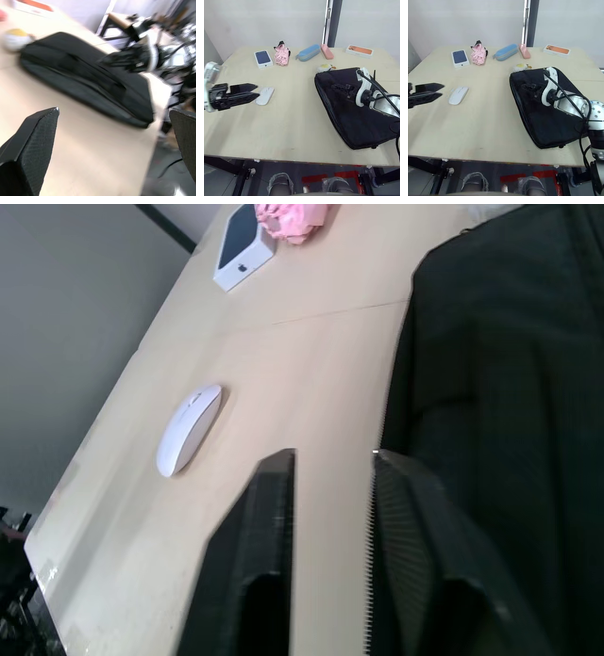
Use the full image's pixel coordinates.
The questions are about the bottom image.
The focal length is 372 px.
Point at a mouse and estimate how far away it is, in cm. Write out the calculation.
Pixel: (189, 430)
Edge pixels: (160, 473), (214, 383)
Apparent span = √((214 - 160)² + (473 - 383)²) = 105 px
Actual span ≈ 10.9 cm
Depth = focal length × actual span / apparent span = 372 × 10.9 / 105 = 38.6 cm
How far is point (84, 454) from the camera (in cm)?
63.4
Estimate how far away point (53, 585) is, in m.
0.443
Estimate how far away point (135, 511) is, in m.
0.397
